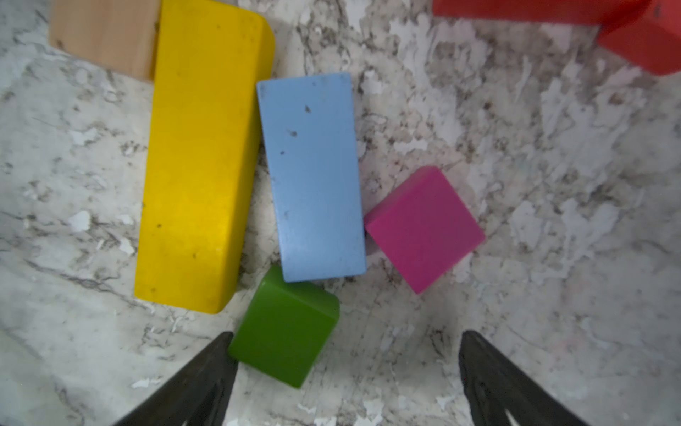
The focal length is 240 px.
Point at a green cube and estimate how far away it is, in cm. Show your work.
Pixel: (292, 317)
Edge pixels: (248, 307), (322, 347)
Size in pixels = √((322 − 248)² + (347 − 307)²) = 84 px
Physical size ≈ 2.9 cm
Distance = focal length × physical size ÷ size in pixels = 240 × 2.9 ÷ 84 = 8.3 cm
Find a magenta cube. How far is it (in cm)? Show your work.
Pixel: (424, 229)
Edge pixels: (387, 257), (460, 198)
Size in pixels = √((460 − 387)² + (257 − 198)²) = 94 px
Physical size ≈ 2.9 cm
Distance = focal length × physical size ÷ size in pixels = 240 × 2.9 ÷ 94 = 7.4 cm
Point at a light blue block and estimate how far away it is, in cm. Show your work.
Pixel: (306, 105)
Edge pixels: (271, 182), (358, 173)
Size in pixels = √((358 − 271)² + (182 − 173)²) = 87 px
Physical size ≈ 2.8 cm
Distance = focal length × physical size ÷ size in pixels = 240 × 2.8 ÷ 87 = 7.7 cm
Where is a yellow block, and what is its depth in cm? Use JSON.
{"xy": [216, 40], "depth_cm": 7.0}
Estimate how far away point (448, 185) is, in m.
0.077
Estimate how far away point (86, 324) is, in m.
0.098
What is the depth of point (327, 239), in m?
0.080
